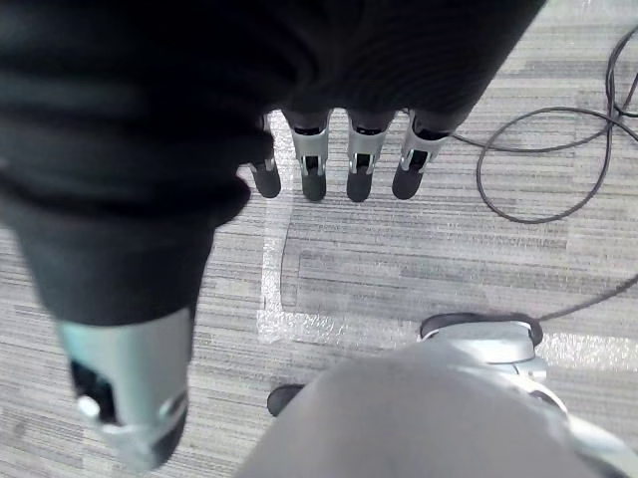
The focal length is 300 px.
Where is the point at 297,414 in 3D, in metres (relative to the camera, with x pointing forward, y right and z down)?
(0.184, -0.008, 0.100)

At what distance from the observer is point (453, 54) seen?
6.5 cm

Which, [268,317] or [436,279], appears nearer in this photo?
[436,279]

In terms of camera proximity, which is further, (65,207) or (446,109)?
(446,109)

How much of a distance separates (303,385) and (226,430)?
7.35 inches

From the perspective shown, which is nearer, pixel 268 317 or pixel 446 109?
pixel 446 109

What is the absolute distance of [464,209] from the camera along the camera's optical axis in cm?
52.0

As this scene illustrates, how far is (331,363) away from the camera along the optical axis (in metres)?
0.572

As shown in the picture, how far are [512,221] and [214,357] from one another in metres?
0.609

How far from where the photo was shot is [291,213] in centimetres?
58.9

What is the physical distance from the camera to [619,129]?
0.464 m

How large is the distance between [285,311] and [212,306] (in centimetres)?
15.7

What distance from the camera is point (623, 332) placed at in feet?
1.553

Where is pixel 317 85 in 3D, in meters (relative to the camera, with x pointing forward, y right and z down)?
(0.071, 0.002, -0.039)

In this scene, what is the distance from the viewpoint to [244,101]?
5.6 centimetres

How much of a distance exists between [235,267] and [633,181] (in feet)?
2.277

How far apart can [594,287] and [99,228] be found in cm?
65.9

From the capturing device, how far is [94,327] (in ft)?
0.189

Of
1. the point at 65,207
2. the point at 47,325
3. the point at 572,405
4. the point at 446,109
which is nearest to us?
the point at 65,207

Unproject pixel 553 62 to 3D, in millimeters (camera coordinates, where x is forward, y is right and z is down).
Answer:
(481, 393, -306)

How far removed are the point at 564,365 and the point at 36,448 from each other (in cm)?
112.6

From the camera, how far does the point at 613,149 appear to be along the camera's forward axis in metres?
0.468

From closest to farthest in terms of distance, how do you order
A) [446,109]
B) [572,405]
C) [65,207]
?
[65,207]
[446,109]
[572,405]
